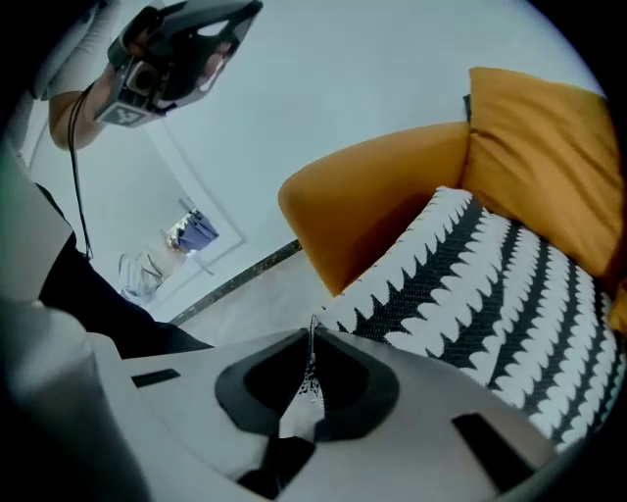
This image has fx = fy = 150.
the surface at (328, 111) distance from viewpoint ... 72.6 centimetres
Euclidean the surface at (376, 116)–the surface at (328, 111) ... 35.3 centimetres
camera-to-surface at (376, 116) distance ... 77.7 centimetres
